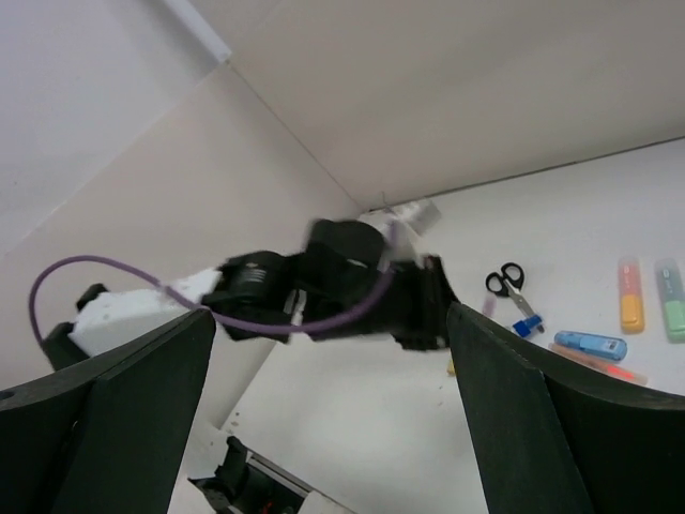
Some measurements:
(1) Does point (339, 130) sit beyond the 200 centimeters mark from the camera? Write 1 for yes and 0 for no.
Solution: 0
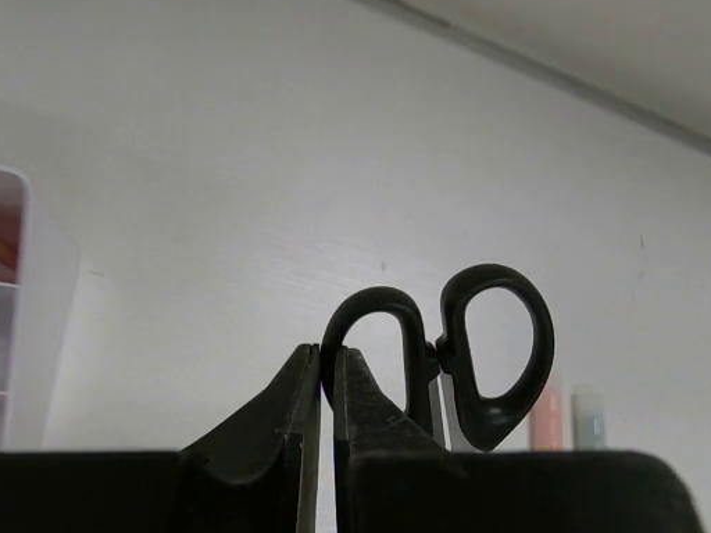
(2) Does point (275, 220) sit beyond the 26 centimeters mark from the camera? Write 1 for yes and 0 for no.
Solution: 1
